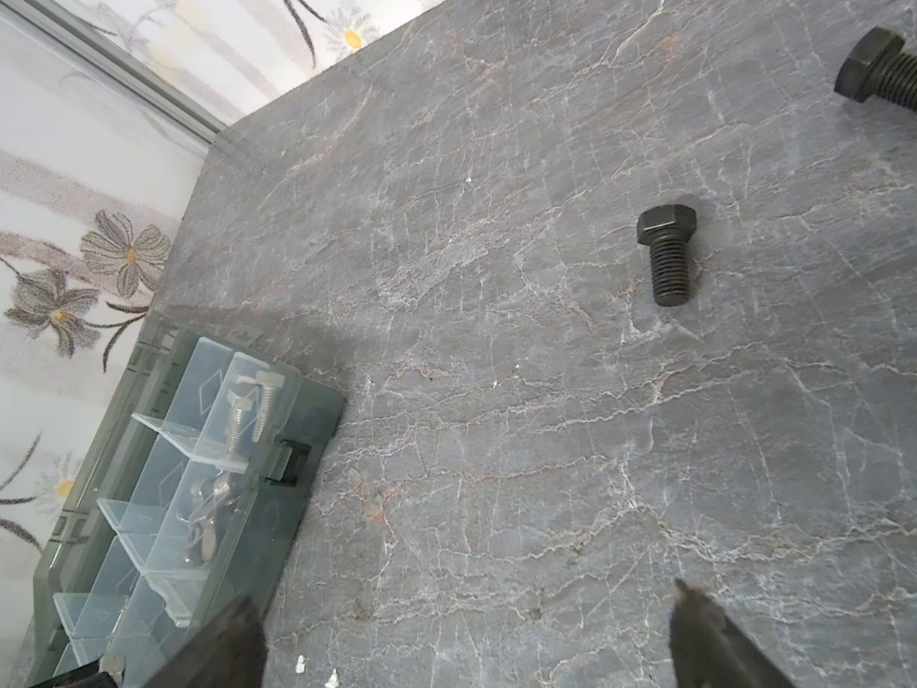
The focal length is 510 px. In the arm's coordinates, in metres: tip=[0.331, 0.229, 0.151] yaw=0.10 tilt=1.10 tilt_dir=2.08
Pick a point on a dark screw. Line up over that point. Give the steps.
Dark screw: at (907, 79)
Spot straight below the gripper: (688, 625)
Offset right in the image ≈ 0.123 m
Offset up in the image ≈ 0.171 m
Image right, in the arm's axes = (cos(yaw), sin(yaw)) = (cos(0.10), sin(0.10)) = (0.995, 0.100)
Image up, in the arm's axes = (-sin(yaw), cos(yaw)) = (-0.100, 0.995)
Move = offset right * image right + offset up * image up = 0.123 * (0.995, 0.100) + 0.171 * (-0.100, 0.995) = (0.105, 0.182) m
New position = tip + move = (0.331, 0.229) + (0.105, 0.182) = (0.436, 0.411) m
Distance to move = sqrt(0.105^2 + 0.182^2) = 0.210 m
Lined up before the move (within 0.02 m)? 0.210 >= 0.02, so no
